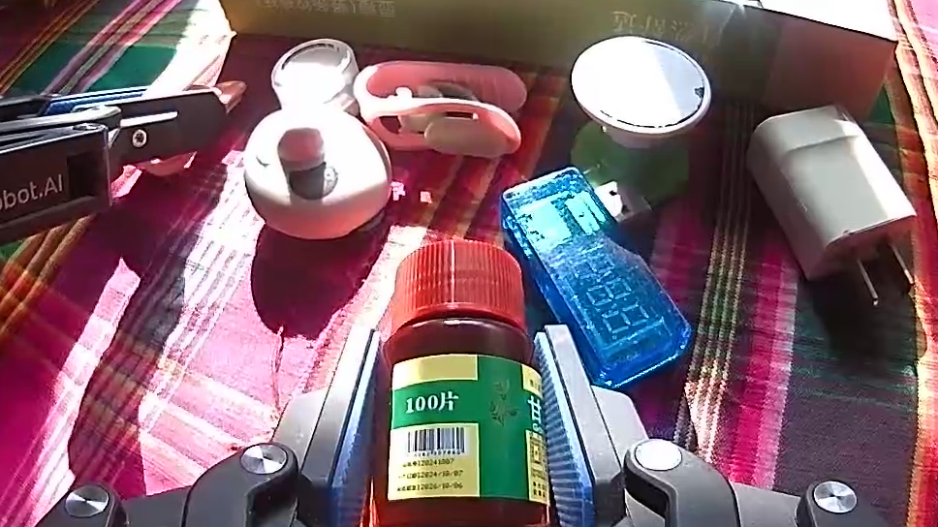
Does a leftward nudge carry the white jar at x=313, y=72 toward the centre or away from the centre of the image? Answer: away from the centre
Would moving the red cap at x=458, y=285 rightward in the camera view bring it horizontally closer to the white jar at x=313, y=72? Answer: no
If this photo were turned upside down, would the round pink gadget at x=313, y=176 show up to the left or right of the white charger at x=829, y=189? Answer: right
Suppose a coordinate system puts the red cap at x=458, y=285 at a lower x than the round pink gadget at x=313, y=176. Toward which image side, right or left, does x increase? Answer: left
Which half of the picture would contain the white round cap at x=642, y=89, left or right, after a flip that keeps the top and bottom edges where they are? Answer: left
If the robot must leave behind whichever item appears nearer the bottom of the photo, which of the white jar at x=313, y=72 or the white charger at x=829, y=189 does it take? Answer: the white jar
